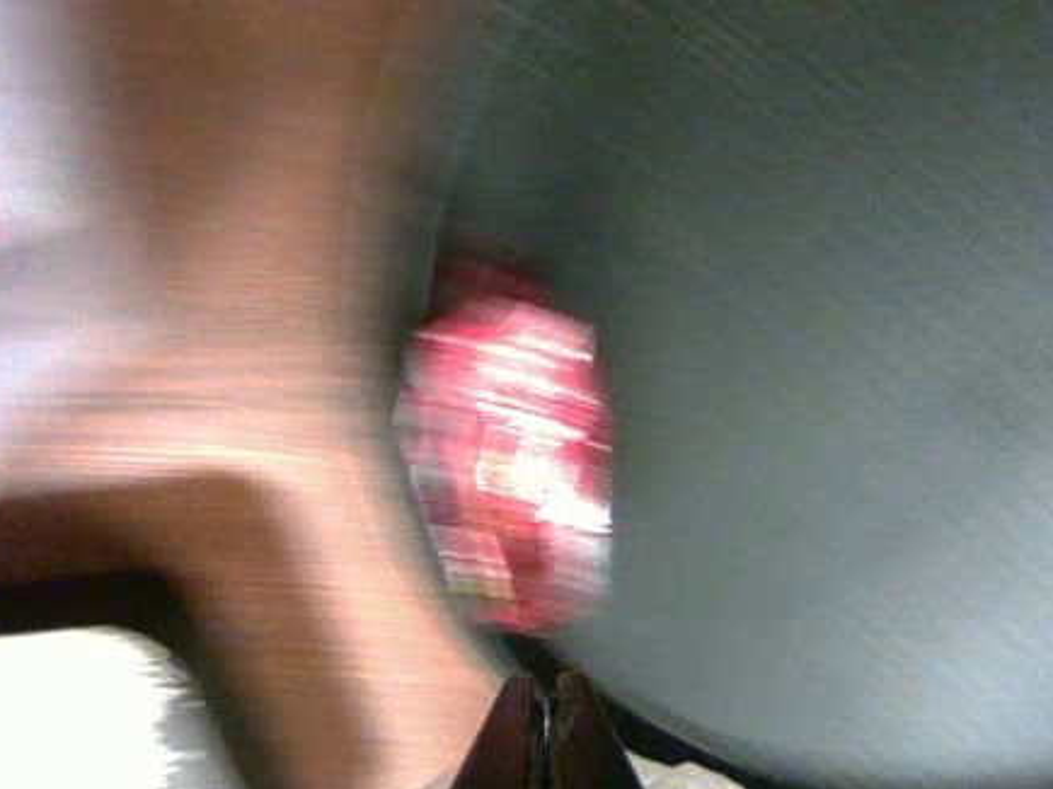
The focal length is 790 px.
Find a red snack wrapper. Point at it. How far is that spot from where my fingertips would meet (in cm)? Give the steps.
Where the fingertips would meet: pixel (549, 715), depth ≈ 9.5 cm
Red snack wrapper: pixel (502, 424), depth ≈ 20.4 cm
Forward = object depth − fingertip depth = 20.4 − 9.5 = 10.9 cm
Right of the fingertips ≈ -1.3 cm
Down from the fingertips ≈ -3.7 cm
Distance = √(forward² + right² + down²) = √(10.9² + (-1.3)² + (-3.7)²) = 11.6 cm
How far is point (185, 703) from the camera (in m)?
0.298
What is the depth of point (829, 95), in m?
0.185
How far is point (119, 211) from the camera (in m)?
0.216
